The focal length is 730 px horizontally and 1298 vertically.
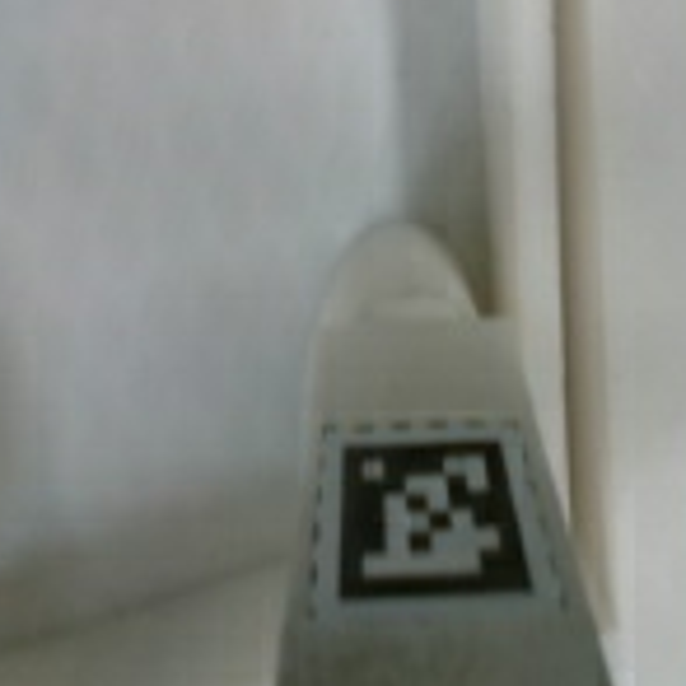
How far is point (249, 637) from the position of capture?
13.9 centimetres

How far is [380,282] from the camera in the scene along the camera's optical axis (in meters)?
0.126

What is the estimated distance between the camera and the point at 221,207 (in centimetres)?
13.9

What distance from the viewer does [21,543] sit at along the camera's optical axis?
150mm

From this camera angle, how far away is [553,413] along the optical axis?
0.120m

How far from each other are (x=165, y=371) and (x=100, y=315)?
13 millimetres

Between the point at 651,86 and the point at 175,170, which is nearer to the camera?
the point at 651,86

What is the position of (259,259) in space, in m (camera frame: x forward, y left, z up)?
(0.141, 0.016, 0.009)

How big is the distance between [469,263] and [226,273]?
1.82 inches

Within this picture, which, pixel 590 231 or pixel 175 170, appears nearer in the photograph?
pixel 590 231

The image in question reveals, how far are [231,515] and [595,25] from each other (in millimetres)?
86

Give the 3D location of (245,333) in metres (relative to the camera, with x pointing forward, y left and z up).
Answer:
(0.143, 0.019, 0.001)

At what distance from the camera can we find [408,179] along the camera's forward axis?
13.9 cm

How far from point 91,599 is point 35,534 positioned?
0.013 meters

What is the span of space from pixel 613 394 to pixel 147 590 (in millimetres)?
94

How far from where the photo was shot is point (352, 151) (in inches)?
5.41

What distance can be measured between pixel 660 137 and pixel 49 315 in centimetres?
10.9

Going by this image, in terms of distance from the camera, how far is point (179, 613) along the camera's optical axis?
0.493 ft

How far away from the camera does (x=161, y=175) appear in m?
0.137

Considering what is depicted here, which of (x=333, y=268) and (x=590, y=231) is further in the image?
(x=333, y=268)

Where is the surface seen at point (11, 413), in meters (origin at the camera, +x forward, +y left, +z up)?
(0.145, 0.063, -0.008)
